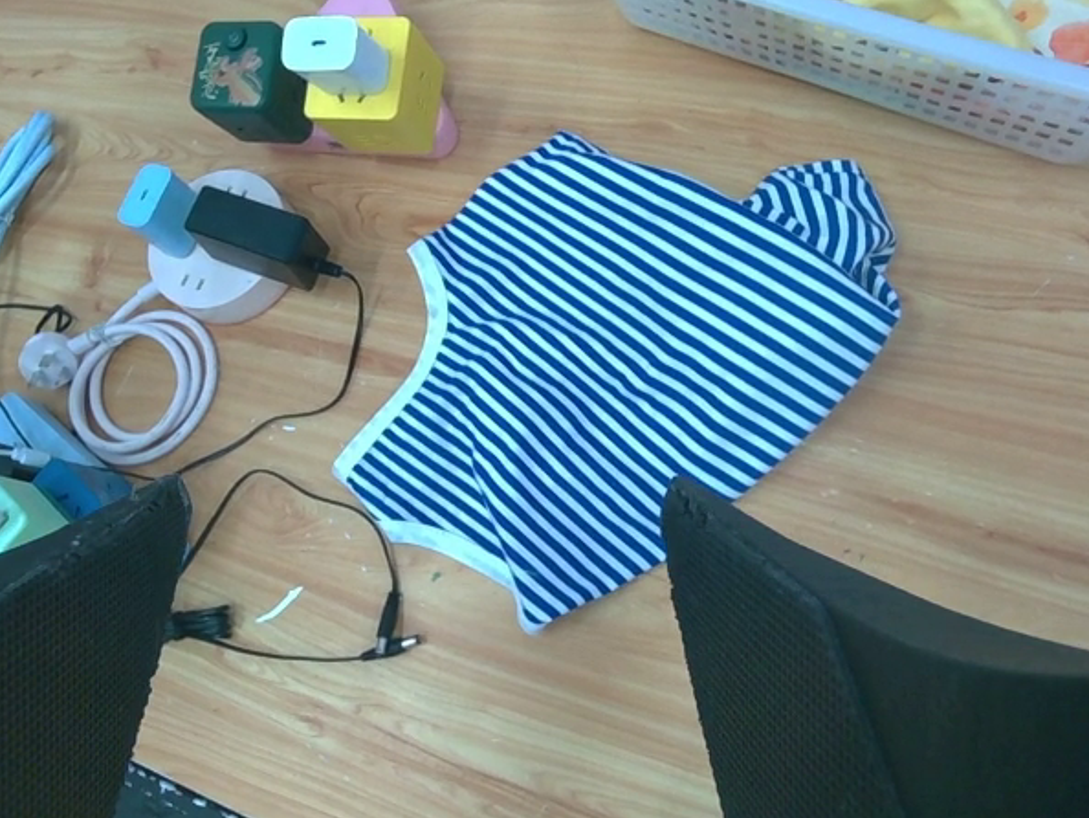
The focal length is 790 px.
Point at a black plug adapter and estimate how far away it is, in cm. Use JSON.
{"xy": [253, 235], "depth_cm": 45.2}
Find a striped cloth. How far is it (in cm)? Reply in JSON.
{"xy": [664, 318], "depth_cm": 41.4}
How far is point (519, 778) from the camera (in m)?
0.398
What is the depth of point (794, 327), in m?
0.379
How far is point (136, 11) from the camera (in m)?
0.640
